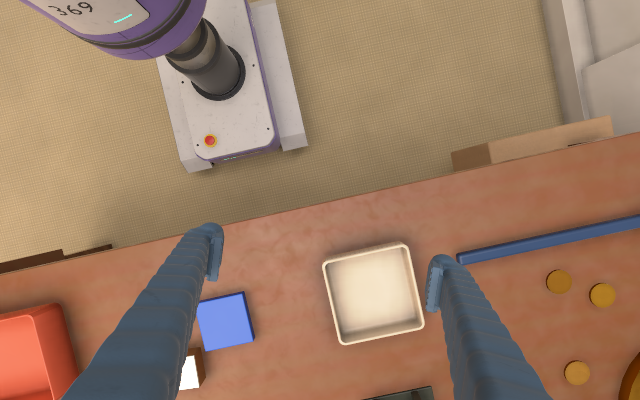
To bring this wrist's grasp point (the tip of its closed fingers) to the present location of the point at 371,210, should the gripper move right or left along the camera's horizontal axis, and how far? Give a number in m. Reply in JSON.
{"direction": "right", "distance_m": 0.088}

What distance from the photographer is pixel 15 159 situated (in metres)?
1.355

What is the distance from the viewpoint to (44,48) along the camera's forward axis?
4.368ft

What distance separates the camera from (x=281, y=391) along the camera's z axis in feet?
1.884

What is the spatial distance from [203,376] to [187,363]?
45 millimetres

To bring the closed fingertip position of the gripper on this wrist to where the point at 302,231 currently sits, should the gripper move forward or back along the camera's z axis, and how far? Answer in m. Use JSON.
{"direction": "forward", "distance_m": 0.264}

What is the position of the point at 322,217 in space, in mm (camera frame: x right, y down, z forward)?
(4, 32, 559)

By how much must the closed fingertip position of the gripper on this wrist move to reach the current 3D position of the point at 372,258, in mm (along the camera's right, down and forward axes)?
(90, 45, 258)

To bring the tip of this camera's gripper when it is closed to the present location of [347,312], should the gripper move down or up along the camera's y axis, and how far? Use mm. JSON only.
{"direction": "down", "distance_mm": 143}

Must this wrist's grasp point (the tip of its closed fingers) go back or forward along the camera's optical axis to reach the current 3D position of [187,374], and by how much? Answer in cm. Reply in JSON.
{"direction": "forward", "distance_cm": 24.8}

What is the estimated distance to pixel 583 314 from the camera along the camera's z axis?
0.558 meters

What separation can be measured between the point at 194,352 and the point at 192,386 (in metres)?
0.057

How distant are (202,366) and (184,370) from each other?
0.106 feet

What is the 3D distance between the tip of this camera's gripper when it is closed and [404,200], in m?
0.303

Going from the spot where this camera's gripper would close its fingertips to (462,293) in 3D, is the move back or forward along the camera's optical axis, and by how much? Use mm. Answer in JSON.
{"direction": "back", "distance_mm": 100}

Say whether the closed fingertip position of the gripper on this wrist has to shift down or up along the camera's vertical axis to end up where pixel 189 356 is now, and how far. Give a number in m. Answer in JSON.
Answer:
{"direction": "down", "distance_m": 0.214}

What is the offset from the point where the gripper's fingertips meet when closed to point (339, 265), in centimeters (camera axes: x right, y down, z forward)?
(3.1, 5.8, 26.0)

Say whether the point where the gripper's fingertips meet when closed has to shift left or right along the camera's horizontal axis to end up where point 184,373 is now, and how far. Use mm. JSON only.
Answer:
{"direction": "left", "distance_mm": 242}

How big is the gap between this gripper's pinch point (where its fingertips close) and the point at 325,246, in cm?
26.5

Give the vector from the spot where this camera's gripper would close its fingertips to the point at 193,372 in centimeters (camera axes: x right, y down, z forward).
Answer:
(-22.6, 24.3, 24.8)
